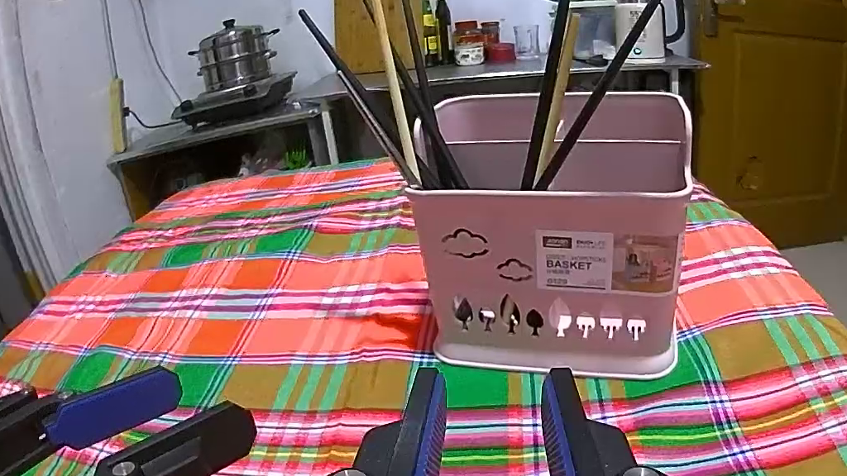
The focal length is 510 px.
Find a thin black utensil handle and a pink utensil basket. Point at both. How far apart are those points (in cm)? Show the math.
Thin black utensil handle: at (550, 170), depth ≈ 23.4 cm
Pink utensil basket: at (568, 274), depth ≈ 25.6 cm
Gap in the image plane ≈ 5.0 cm
Depth gap = 25.6 - 23.4 = 2.2 cm
Straight-line distance = sqrt(gap in the image plane^2 + depth gap^2) = sqrt(5.0^2 + 2.2^2) = 5.5 cm
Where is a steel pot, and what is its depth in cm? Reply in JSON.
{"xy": [233, 59], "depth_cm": 132.2}
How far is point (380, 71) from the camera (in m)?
1.620
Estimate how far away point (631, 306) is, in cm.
25.7
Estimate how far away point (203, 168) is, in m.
1.459
